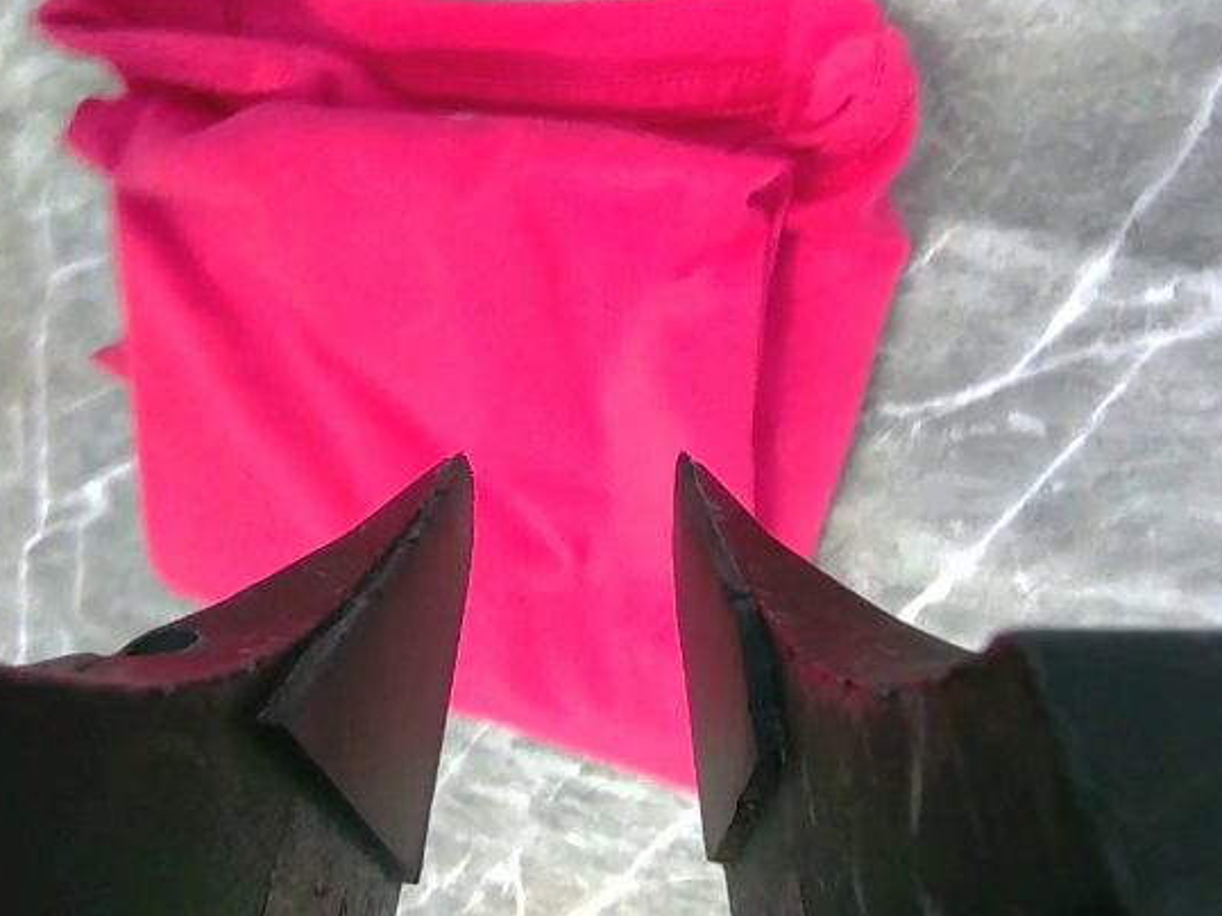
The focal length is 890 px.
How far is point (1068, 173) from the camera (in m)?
0.186
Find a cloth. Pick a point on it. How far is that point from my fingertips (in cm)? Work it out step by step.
Where the fingertips would meet: pixel (568, 480), depth ≈ 14.9 cm
Cloth: pixel (570, 243), depth ≈ 20.1 cm
Ahead = object depth - fingertip depth = 20.1 - 14.9 = 5.2 cm
Right of the fingertips ≈ -0.2 cm
Down from the fingertips ≈ -4.7 cm
Total distance = √(ahead² + right² + down²) = √(5.2² + (-0.2)² + (-4.7)²) = 7.0 cm
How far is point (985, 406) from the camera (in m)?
0.213
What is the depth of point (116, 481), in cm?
34.4
